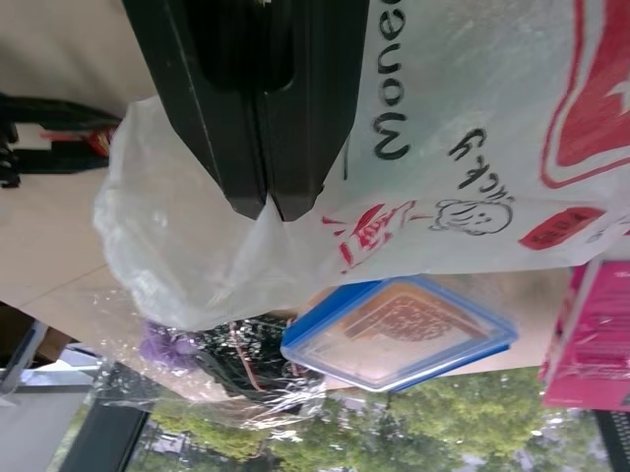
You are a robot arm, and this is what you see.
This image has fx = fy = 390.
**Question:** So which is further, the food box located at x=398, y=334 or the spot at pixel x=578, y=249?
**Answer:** the food box located at x=398, y=334

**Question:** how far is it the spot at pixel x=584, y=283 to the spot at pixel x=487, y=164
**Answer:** approx. 0.175 m

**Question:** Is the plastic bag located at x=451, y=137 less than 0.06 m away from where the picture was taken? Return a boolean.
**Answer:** false

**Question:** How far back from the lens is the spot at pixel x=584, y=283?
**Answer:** approx. 0.238 m

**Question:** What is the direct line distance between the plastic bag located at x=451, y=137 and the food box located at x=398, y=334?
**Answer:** approx. 0.251 m

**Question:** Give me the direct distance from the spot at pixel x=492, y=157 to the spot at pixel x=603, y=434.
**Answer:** approx. 0.476 m

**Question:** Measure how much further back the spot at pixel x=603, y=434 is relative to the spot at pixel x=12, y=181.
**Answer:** approx. 0.153 m

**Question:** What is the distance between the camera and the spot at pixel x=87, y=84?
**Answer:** approx. 0.256 m

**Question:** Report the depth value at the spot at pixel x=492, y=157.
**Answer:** approx. 0.115 m

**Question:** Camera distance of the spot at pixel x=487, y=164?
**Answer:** approx. 0.117 m

